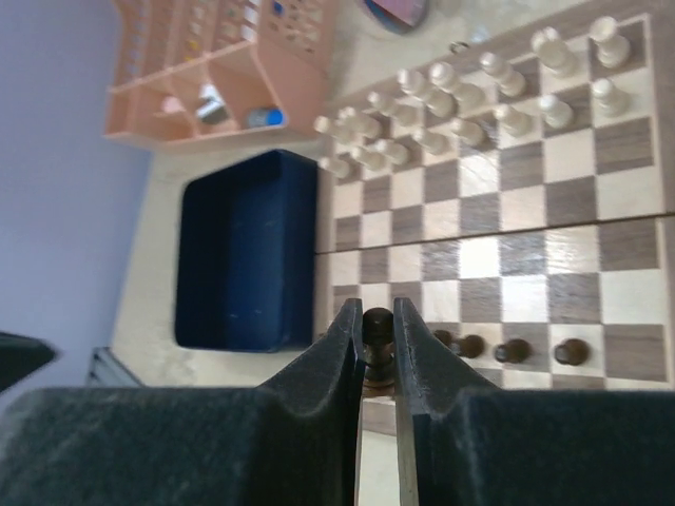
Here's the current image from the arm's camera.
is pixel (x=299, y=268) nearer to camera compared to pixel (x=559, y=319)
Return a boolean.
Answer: False
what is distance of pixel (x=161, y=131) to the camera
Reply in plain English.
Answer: Pixel (x=161, y=131) sits 609 mm from the camera.
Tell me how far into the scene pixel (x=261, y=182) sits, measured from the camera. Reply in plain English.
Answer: Pixel (x=261, y=182) appears at a camera distance of 524 mm.
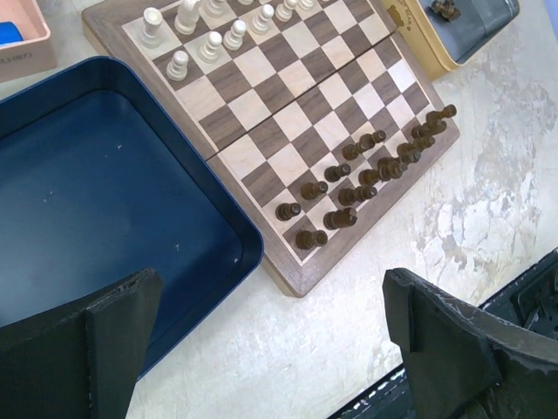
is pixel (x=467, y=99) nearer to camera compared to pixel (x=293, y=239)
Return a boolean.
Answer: False
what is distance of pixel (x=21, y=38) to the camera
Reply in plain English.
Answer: Pixel (x=21, y=38) sits 263 mm from the camera.
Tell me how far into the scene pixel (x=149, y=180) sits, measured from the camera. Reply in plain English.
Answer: Pixel (x=149, y=180) appears at a camera distance of 310 mm.
